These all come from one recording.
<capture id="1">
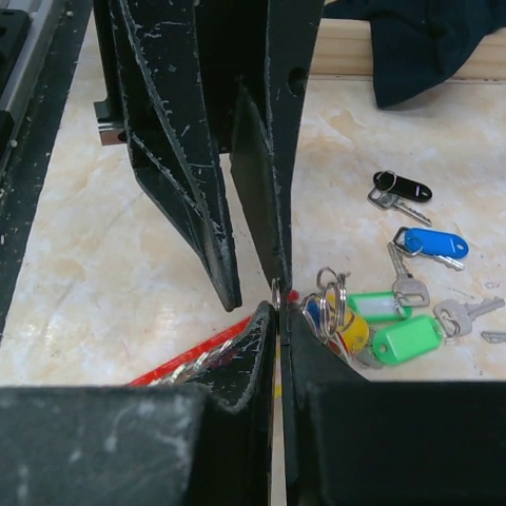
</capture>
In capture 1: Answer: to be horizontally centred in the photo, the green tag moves left.
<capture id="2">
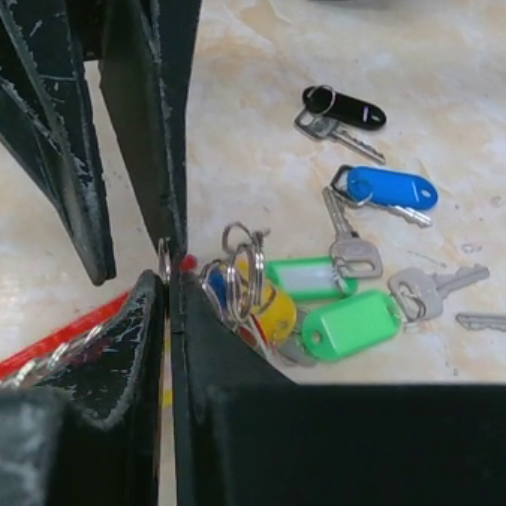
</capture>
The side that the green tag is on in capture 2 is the right.
